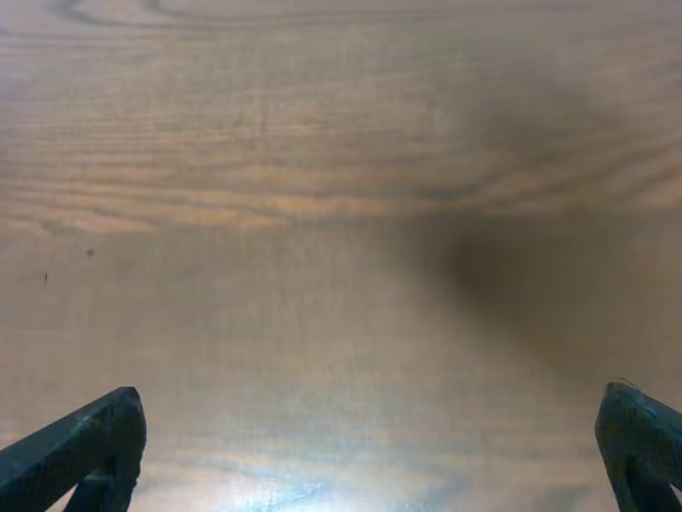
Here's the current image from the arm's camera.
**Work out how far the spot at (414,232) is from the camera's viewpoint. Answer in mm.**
335 millimeters

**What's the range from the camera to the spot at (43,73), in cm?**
44 centimeters

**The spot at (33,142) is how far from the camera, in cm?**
42 centimeters

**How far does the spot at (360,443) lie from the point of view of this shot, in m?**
0.29 meters

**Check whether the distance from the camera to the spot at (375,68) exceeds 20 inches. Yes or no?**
no

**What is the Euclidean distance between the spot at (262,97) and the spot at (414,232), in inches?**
7 inches

